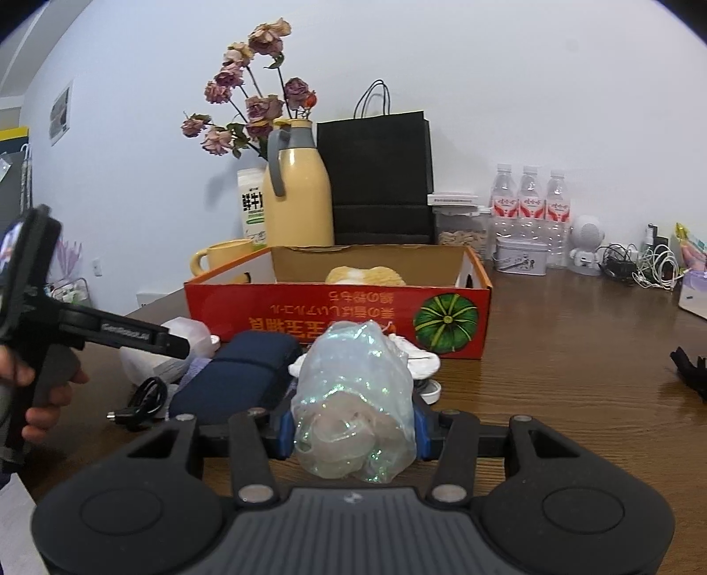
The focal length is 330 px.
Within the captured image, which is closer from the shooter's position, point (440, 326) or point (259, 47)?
point (440, 326)

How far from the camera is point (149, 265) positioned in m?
1.131

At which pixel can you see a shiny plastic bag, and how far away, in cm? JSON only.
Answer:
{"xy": [354, 398], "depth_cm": 10.9}

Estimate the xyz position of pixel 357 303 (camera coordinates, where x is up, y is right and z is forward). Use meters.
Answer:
(0.014, 0.003, 0.297)

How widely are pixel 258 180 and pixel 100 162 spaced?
1.088 meters

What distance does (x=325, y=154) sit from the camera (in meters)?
0.668

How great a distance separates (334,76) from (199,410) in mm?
828

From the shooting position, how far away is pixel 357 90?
66.9cm

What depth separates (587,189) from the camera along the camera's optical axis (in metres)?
0.579

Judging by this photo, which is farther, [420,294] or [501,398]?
[420,294]

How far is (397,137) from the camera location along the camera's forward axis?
0.594 meters

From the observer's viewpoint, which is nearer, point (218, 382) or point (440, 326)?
point (218, 382)

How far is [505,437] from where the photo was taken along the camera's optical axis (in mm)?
85

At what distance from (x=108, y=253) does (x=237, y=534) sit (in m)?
1.675

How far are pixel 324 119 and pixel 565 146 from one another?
0.594 m

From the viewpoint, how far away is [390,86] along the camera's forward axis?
2.109 ft

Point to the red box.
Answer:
(335,315)

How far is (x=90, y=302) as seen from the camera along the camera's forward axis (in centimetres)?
140.7

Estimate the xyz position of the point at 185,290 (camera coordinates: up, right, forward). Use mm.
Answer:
(33, -193, 341)
